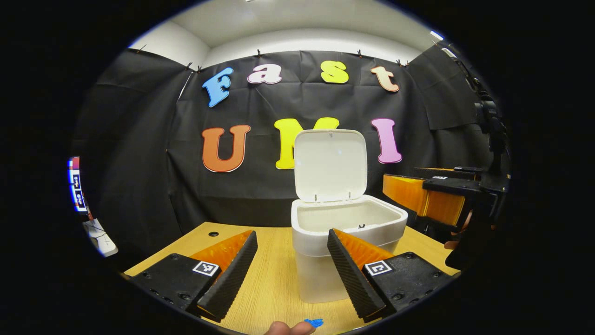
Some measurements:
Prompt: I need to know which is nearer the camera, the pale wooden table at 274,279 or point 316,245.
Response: Point 316,245

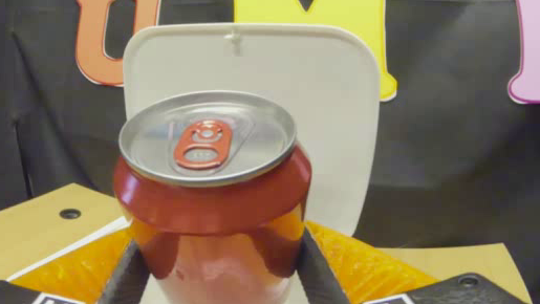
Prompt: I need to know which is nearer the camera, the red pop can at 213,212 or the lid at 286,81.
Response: The red pop can

